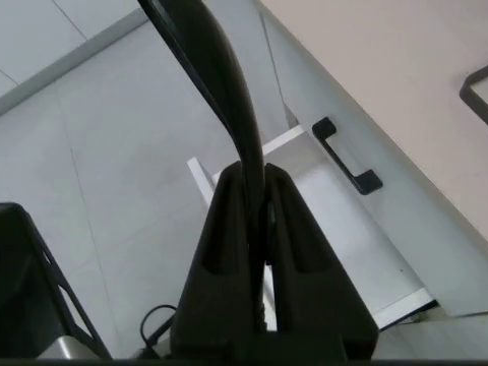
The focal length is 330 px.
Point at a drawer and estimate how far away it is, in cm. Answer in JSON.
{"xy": [369, 259], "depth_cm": 57.2}
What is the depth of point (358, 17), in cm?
26.9
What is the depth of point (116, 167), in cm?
134.9
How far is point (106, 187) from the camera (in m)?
1.33
